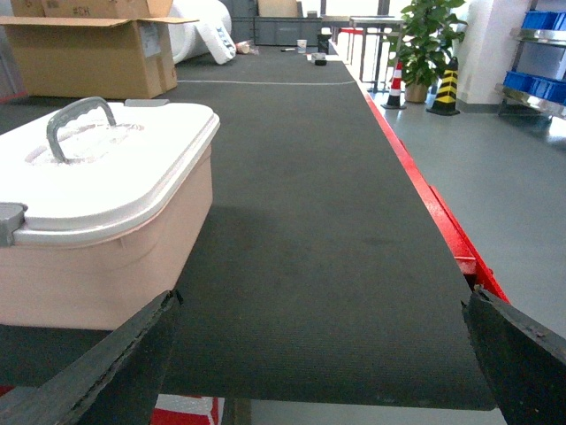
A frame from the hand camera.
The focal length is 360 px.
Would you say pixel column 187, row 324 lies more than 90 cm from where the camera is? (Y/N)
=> N.
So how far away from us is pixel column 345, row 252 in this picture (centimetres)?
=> 48.3 cm.
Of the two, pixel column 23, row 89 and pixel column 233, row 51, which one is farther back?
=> Pixel column 233, row 51.
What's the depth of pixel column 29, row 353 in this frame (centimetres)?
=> 35.0 cm.
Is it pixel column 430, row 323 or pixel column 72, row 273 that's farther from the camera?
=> Pixel column 430, row 323.
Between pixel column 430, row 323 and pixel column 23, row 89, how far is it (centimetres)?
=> 163.7 cm.
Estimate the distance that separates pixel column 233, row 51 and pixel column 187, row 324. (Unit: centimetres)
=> 201.1 cm.
